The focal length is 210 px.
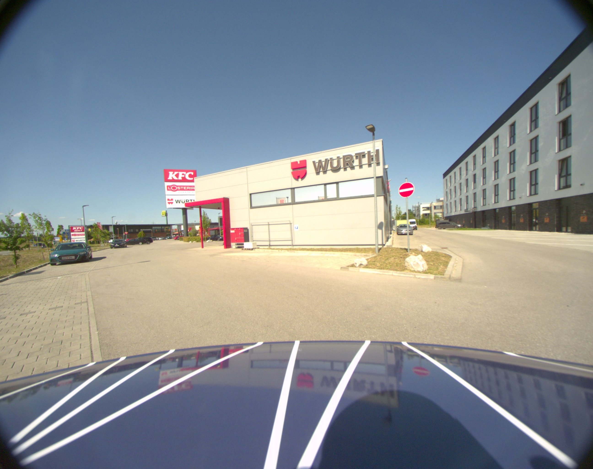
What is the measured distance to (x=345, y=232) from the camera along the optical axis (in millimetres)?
13936

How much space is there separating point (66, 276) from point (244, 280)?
9.48 meters

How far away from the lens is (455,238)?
17824 mm

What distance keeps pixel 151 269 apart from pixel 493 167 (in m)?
40.7

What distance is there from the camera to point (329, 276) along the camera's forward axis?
6.73m

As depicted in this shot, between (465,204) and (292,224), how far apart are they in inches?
1633

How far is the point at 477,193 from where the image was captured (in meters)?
34.6

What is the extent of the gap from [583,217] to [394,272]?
20302 millimetres

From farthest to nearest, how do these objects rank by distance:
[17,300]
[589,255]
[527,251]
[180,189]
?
[180,189] → [527,251] → [589,255] → [17,300]

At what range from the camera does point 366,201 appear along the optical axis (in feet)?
43.5

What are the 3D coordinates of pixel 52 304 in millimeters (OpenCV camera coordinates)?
(-6678, 1824, 5677)

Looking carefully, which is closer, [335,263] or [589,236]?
[335,263]

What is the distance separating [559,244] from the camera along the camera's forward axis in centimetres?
1079

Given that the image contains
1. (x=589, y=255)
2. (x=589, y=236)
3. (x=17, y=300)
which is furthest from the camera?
(x=589, y=236)

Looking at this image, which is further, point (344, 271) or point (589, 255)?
point (589, 255)

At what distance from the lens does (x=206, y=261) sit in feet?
39.1

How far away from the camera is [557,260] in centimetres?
708

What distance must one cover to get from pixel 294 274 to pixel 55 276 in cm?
1210

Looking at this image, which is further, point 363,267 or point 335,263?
point 335,263

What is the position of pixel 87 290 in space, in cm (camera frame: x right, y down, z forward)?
(-709, 179, 702)

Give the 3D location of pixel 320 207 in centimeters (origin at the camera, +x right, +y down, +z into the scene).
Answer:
(158, -203, 1451)

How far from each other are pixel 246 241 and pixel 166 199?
5092 cm

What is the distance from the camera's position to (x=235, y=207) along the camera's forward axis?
697 inches
